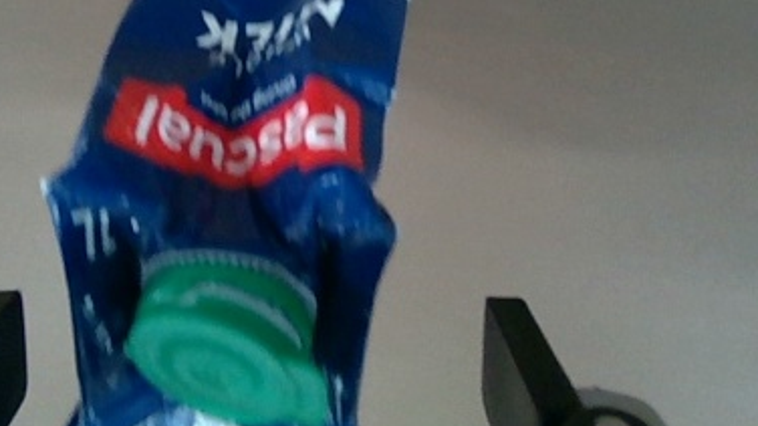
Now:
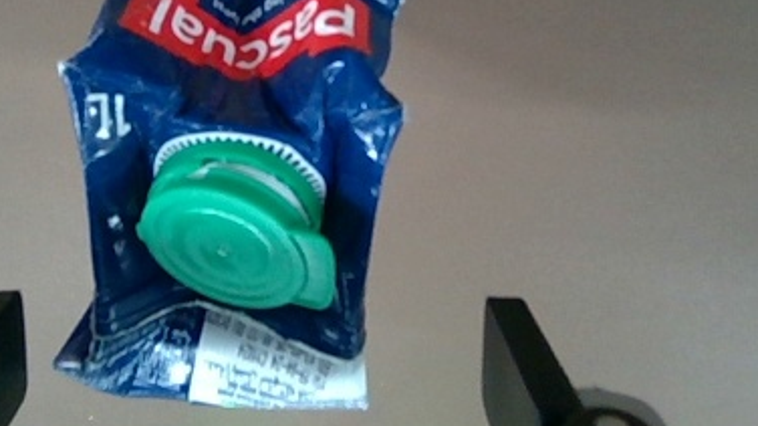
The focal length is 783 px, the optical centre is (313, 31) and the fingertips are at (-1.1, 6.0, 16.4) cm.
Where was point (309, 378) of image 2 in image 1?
out of view
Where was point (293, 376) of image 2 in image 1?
out of view
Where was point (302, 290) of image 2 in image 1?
[294, 411]
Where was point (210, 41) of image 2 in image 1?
[198, 143]
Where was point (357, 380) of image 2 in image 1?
out of view
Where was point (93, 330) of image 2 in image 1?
out of view
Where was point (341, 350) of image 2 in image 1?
out of view
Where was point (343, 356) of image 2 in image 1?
out of view
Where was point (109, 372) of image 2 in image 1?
out of view
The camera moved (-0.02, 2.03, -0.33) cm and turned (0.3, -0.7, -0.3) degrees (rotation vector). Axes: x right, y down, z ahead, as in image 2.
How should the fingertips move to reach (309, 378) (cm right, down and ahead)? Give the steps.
Same point in image 1: out of view, so can't triangulate
Estimated depth ~ 15.0 cm
Right of the camera = (x - centre x) * depth / focal length = (309 - 313) * 15.0 / 783 = -0.1 cm
Down from the camera = (y - centre y) * depth / focal length = (378 - 31) * 15.0 / 783 = 6.6 cm
Offset = (right, down, depth) - fingertips = (-0.1, 6.6, 15.0) - (-1.1, 6.0, 16.4) = (1.0, 0.6, -1.4) cm
Between the fingers? yes
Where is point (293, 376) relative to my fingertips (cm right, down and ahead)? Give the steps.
Same point in image 1: out of view, so can't triangulate
Estimated depth ~ 15.1 cm
Right of the camera = (x - centre x) * depth / focal length = (293 - 313) * 15.1 / 783 = -0.4 cm
Down from the camera = (y - centre y) * depth / focal length = (376 - 31) * 15.1 / 783 = 6.7 cm
Offset = (right, down, depth) - fingertips = (-0.4, 6.7, 15.1) - (-1.1, 6.0, 16.4) = (0.7, 0.7, -1.3) cm
Between the fingers? yes
